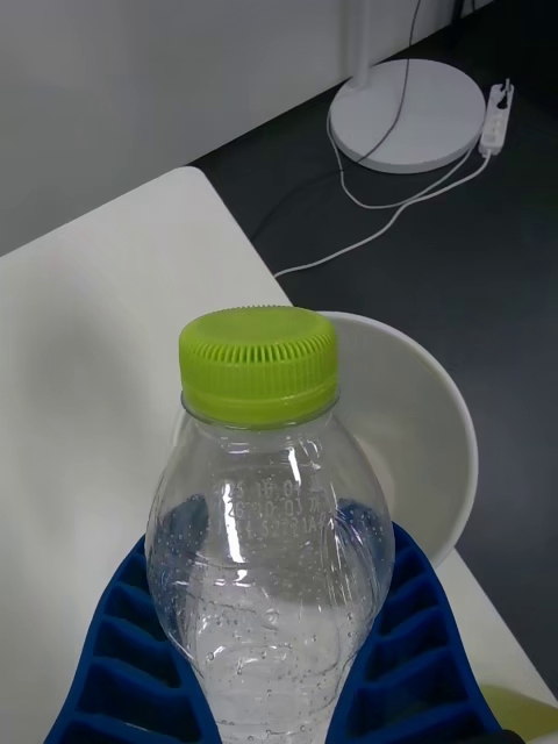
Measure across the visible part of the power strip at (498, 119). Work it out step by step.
True size ≈ 8.4 cm
Edges: (485, 117), (508, 122)
Apparent size = √((508 - 485)² + (122 - 117)²) = 24 px
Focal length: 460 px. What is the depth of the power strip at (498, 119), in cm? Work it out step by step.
Depth = focal length · true size / apparent size = 460 · 8.4 / 24 = 161.0 cm
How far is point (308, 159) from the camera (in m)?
1.723
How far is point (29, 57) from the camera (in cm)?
122.7
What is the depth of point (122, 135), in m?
1.543
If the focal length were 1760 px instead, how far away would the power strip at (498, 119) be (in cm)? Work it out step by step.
Depth = focal length · true size / apparent size = 1760 · 8.4 / 24 = 616.0 cm
